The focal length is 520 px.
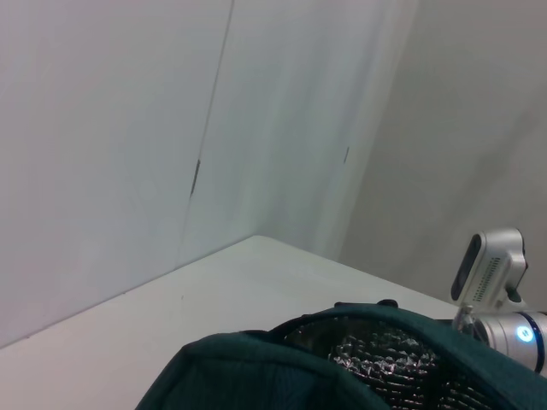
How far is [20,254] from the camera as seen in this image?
399mm

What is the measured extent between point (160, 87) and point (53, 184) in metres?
0.142

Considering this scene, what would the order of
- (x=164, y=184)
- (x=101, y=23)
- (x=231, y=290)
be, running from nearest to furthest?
(x=101, y=23), (x=164, y=184), (x=231, y=290)

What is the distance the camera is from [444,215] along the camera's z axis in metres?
1.528

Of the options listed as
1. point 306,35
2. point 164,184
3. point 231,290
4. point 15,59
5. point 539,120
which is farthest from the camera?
point 539,120

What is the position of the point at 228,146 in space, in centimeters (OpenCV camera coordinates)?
(-5.0, -7.7, 65.8)

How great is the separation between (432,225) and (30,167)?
1.339 m

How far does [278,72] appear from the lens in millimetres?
725

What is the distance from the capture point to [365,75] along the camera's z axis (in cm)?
117.6

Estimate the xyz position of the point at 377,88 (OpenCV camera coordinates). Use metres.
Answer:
(0.279, -0.304, 1.333)

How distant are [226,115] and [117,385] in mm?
336

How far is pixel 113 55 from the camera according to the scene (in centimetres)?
42.0

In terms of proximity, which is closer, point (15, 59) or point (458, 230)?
point (15, 59)

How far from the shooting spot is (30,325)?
1.441ft

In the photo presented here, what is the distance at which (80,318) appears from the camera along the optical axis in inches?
19.39

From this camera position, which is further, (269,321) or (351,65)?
(351,65)

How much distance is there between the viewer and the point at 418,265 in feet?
5.165

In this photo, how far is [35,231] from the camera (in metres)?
0.406

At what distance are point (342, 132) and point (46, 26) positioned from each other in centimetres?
86.6

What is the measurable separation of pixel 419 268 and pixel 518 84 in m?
0.582

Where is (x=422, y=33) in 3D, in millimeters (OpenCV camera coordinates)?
(441, -497, 1500)

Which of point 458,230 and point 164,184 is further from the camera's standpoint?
point 458,230

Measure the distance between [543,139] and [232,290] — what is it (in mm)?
1125
